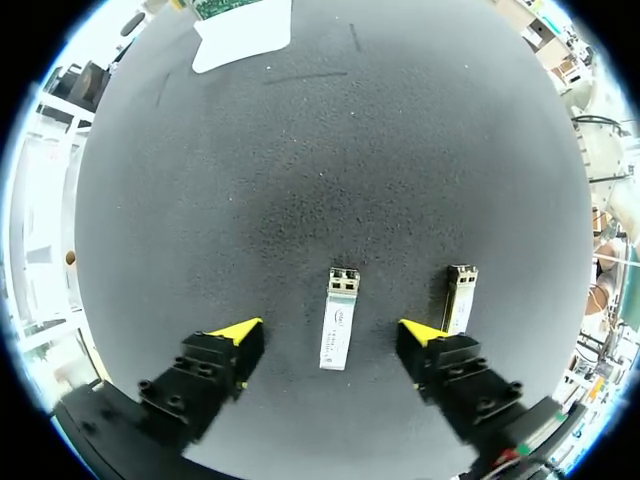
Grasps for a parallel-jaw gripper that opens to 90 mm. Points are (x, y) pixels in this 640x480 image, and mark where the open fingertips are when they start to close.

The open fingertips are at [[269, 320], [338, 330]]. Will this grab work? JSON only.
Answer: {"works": false, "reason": "finger_hits_object"}

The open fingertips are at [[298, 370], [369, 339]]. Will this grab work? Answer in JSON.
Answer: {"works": false, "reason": "slips"}

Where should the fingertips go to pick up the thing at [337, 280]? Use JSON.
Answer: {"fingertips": [[302, 318], [371, 326]]}

